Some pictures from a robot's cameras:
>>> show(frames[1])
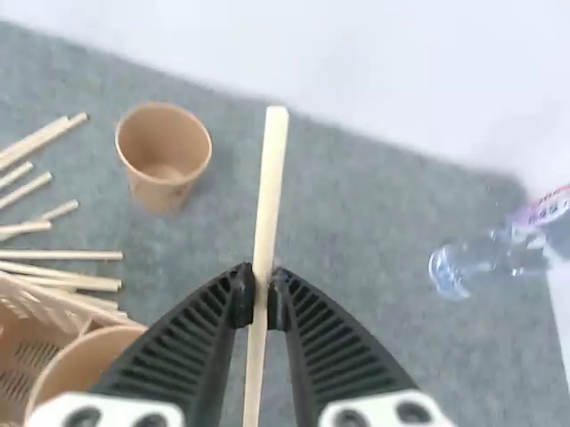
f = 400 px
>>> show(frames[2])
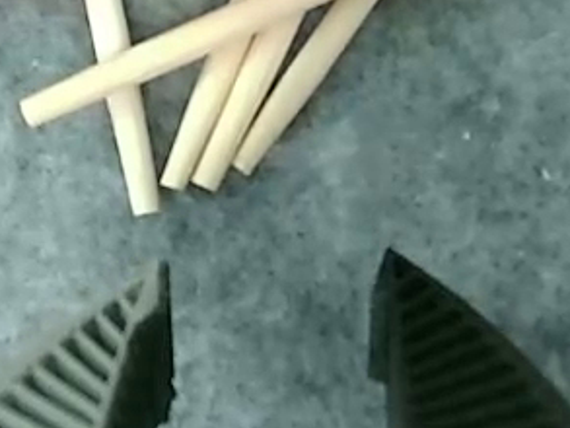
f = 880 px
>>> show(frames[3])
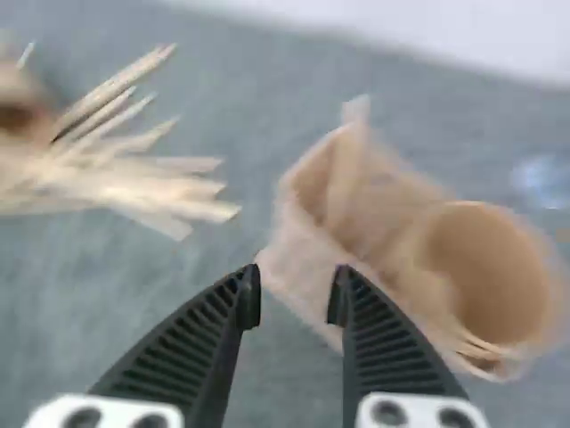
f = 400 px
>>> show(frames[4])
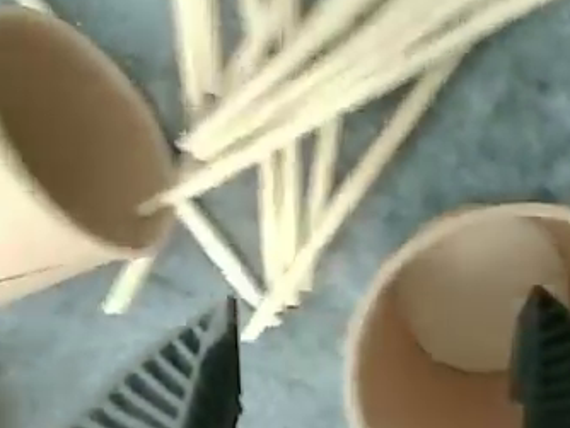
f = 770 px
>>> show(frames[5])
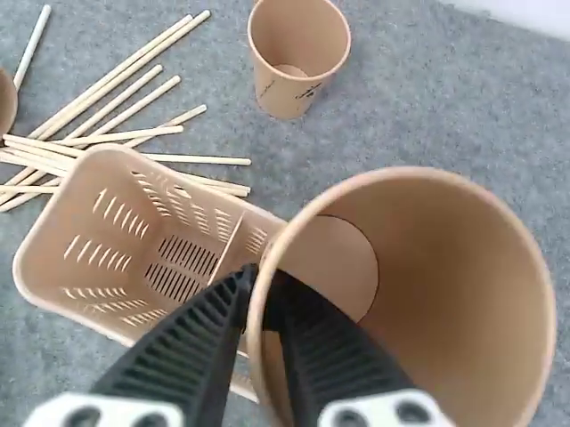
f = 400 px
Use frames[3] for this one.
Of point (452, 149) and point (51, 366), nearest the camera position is point (51, 366).
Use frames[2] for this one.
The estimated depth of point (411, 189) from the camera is 12 cm.
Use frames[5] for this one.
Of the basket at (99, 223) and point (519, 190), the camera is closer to the basket at (99, 223).
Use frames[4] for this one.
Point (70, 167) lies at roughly 23 cm from the camera.
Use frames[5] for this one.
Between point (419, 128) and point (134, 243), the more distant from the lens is point (419, 128).
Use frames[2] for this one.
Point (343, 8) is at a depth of 12 cm.
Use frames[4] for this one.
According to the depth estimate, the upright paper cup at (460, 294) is 23 cm from the camera.
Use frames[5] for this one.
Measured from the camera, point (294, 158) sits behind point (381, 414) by 29 cm.
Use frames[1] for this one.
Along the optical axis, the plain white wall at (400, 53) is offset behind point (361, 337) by 34 cm.
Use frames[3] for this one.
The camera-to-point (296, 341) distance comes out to 34 cm.
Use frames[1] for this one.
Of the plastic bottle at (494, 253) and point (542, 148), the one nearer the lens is the plastic bottle at (494, 253).
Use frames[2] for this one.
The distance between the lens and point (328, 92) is 12 cm.
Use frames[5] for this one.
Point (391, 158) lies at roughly 37 cm from the camera.
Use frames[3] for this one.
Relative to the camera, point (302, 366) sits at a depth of 33 cm.
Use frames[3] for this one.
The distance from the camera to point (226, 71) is 44 cm.
